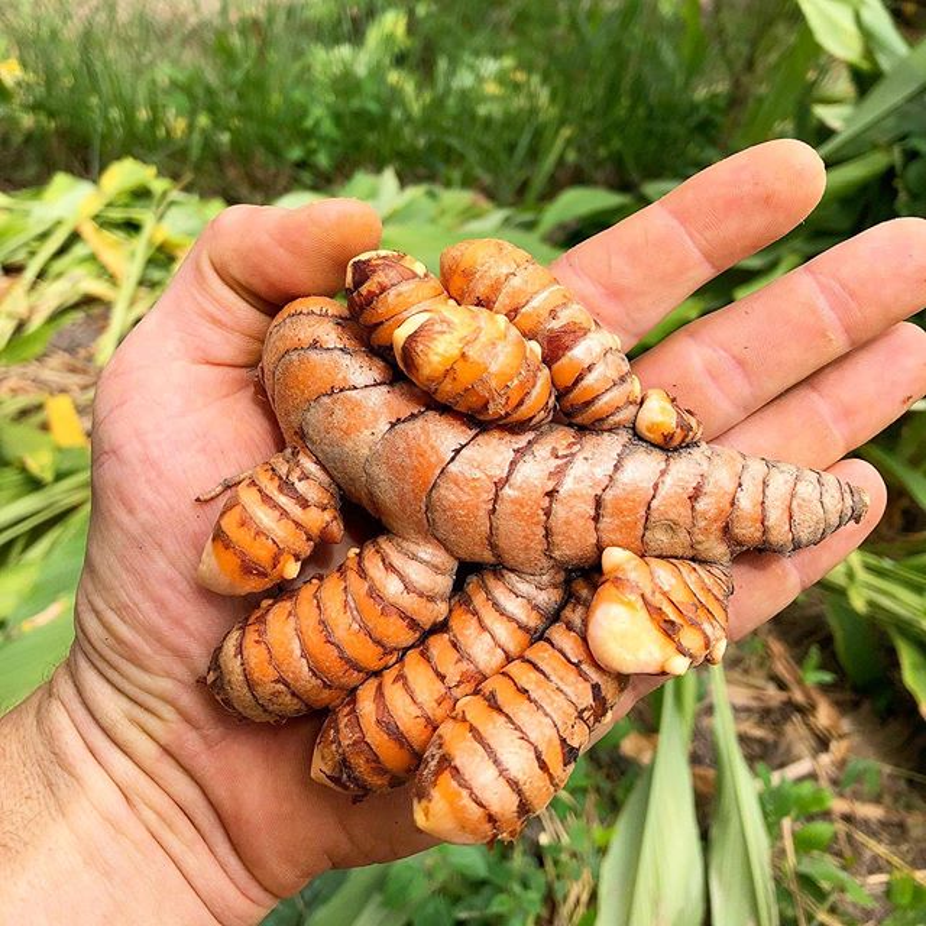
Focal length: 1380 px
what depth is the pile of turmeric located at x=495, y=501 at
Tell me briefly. About 28.1 centimetres.
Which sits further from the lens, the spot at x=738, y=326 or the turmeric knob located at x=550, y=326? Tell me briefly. The farther one is the spot at x=738, y=326.
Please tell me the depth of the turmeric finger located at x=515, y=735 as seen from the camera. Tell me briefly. It's about 26.1 centimetres away.
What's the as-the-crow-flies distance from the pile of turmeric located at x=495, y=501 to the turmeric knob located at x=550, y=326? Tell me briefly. Best guess: 3.8 centimetres.
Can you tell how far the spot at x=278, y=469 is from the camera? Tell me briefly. Estimated at 29.0 centimetres.
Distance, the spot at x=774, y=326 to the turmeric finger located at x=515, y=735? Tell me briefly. Straight line: 13.2 centimetres.
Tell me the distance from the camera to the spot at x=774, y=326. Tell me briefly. The depth is 33.7 centimetres.
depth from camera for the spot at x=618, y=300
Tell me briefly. 34.3 centimetres, roughly.
